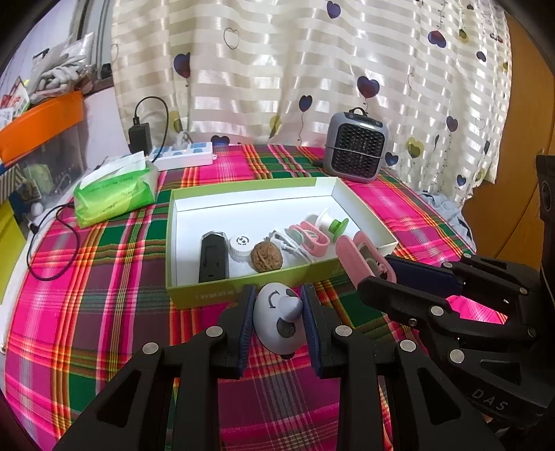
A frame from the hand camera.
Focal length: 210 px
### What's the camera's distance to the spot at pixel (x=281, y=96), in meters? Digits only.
0.422

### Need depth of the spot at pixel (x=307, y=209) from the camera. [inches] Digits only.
11.8

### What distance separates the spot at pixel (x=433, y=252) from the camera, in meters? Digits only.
0.268

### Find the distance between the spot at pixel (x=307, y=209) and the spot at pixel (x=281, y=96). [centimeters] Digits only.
31.3

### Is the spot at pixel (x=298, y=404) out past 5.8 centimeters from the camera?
yep

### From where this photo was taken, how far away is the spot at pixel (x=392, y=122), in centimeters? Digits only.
48.1

